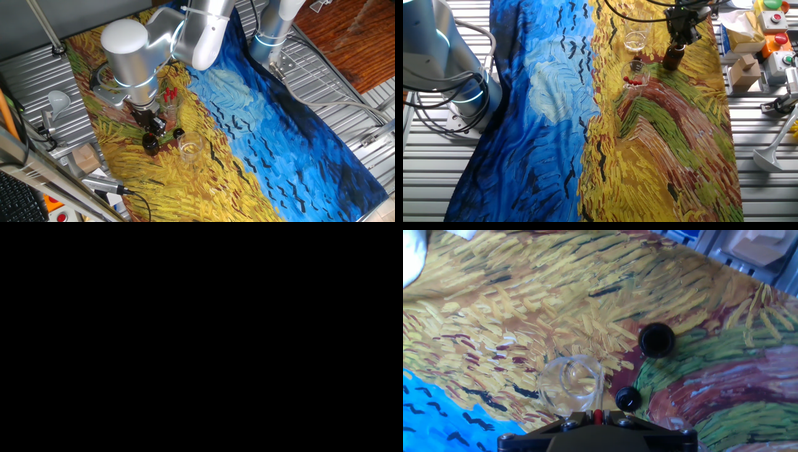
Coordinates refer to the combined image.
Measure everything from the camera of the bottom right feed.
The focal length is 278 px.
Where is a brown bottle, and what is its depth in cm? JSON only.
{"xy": [656, 340], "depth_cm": 39.0}
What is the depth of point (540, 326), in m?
0.511
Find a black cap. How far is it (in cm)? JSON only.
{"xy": [628, 398], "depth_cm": 47.4}
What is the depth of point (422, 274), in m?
0.539
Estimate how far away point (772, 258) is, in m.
0.408
